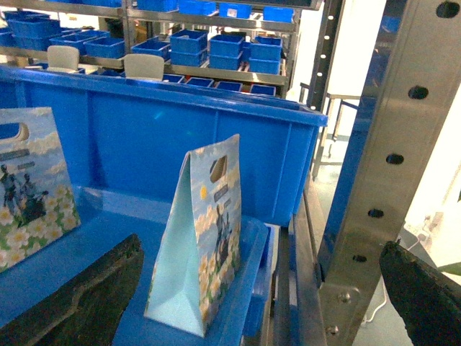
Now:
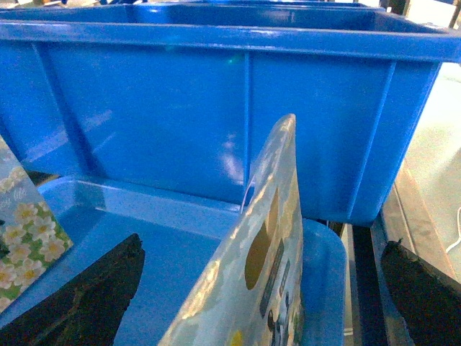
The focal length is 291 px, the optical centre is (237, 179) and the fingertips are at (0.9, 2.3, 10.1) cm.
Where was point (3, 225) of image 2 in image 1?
[47, 194]
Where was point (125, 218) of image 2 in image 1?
[115, 214]
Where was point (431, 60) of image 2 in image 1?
[308, 124]
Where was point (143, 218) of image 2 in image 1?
[129, 214]
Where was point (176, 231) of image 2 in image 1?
[152, 222]
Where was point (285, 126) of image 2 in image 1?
[233, 136]
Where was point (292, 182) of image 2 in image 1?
[235, 166]
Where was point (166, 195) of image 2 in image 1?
[150, 198]
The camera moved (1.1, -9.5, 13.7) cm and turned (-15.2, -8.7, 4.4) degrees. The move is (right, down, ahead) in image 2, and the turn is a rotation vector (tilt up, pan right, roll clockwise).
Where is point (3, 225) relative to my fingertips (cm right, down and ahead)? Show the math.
Match in image 1: (47, 194)
Lens distortion: small
With the camera's turn undone = (47, 194) rotated by (15.2, 8.7, -4.4) degrees = (101, 130)
Disparity in x = 101 − 3 = 98 px
Pixels from centre = 101 − 237 = -136 px
Depth = (focal length × move right − pixels from centre × move ahead) / disparity = (291 × 1.1 − (-136) × 13.7) / 98 = (320.1 − (-1863.2)) / 98 = 2183.3 / 98 = 22.3 cm
Right of the camera ≈ -18.2 cm
Down from the camera ≈ 3.5 cm
Offset = (right, down, depth) − fingertips = (-18.2, 3.5, 22.3) − (0.9, 2.3, 10.1) = (-19.1, 1.2, 12.2) cm
Is that point where the fingertips would close? no
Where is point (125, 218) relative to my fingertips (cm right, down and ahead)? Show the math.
Match in image 1: (115, 214)
Lens distortion: small
With the camera's turn undone = (115, 214) rotated by (15.2, 8.7, -4.4) degrees = (164, 144)
Disparity in y = 144 − 218 = -74 px
Pixels from centre = 144 − 179 = -35 px
Depth = (focal length × move down − pixels from centre × move ahead) / disparity = (291 × (-9.5) − (-35) × 13.7) / (-74) = (-2764.5 − (-479.5)) / (-74) = -2285 / (-74) = 30.9 cm
Right of the camera = (x − centre x) × depth / focal length = (125 − 237) × 30.9 / 291 = -11.9 cm
Down from the camera = (y − centre y) × depth / focal length = (218 − 179) × 30.9 / 291 = 4.1 cm
Offset = (right, down, depth) − fingertips = (-11.9, 4.1, 30.9) − (0.9, 2.3, 10.1) = (-12.8, 1.8, 20.8) cm
Is that point where the fingertips would close? no
